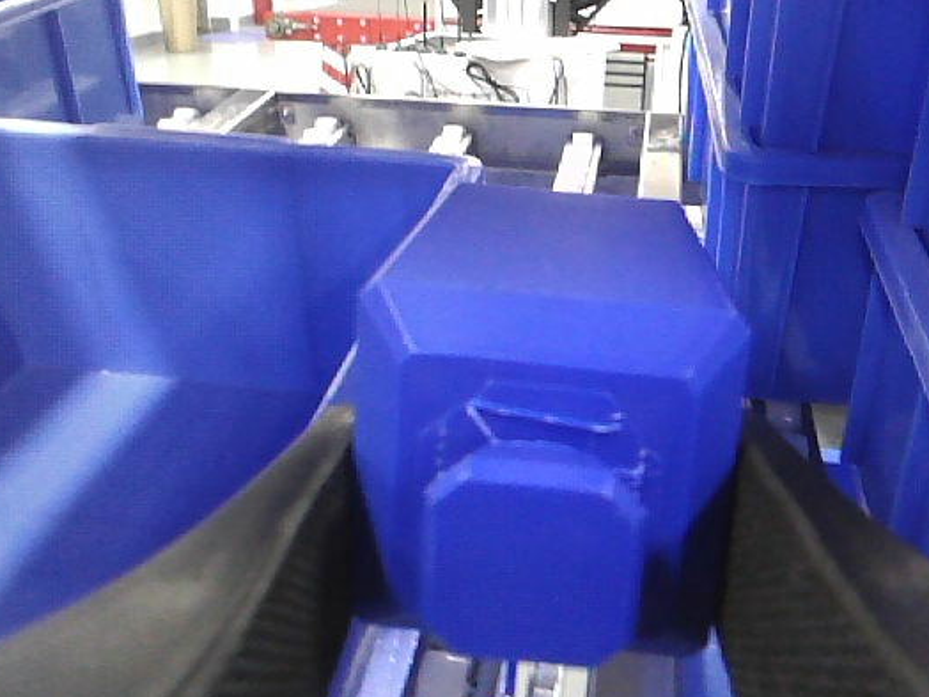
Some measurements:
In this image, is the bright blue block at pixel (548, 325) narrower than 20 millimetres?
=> no
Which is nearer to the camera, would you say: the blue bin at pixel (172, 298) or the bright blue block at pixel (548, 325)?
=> the bright blue block
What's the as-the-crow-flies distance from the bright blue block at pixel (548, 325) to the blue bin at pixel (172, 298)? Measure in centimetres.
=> around 49.9 centimetres
